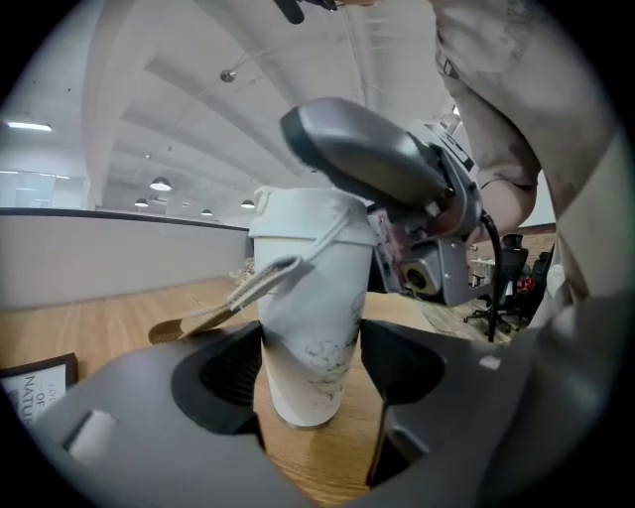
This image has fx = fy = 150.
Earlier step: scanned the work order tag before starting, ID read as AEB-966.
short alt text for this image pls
Gripper jaws around a white lidded cup
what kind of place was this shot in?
an indoor office space
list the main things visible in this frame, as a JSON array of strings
["white cup with lid", "gripper jaws", "second gripper or robot tool", "wooden table", "framed sign", "person", "office chair", "ceiling lights"]
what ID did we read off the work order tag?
The work order tag ID was AEB-966.
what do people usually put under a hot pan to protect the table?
a trivet
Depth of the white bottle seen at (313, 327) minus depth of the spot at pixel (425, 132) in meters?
Estimated -2.29 meters.
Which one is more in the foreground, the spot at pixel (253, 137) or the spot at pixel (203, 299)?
the spot at pixel (203, 299)
